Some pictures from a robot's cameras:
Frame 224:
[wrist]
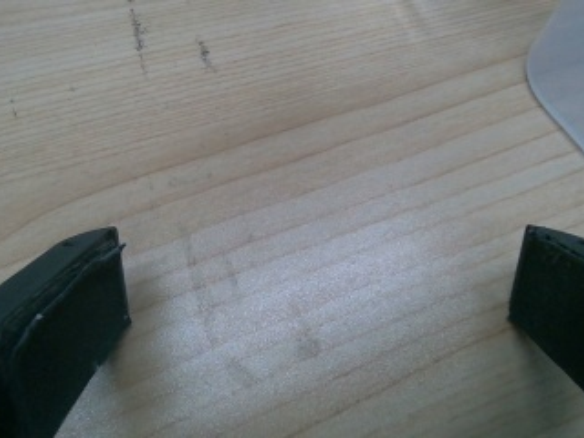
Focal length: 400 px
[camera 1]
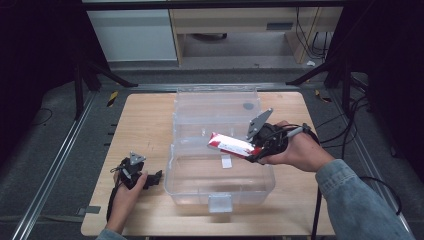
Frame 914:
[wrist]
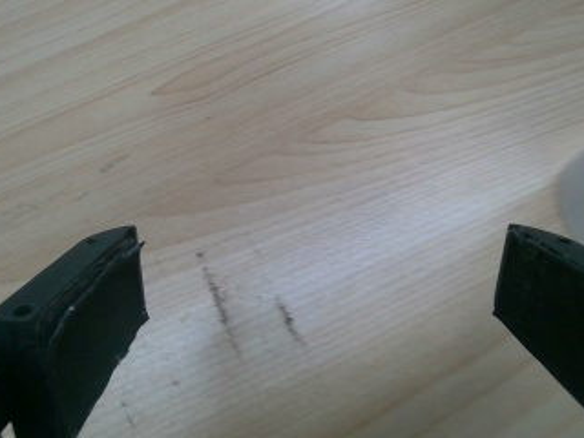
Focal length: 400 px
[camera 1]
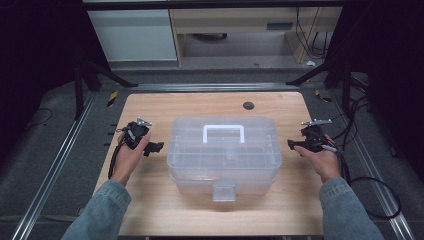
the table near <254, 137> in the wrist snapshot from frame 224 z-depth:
0.120 metres
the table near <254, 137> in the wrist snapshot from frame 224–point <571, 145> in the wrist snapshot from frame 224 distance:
0.097 metres
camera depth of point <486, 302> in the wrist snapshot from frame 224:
0.101 metres
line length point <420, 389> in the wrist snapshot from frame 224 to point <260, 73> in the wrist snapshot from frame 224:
0.104 metres
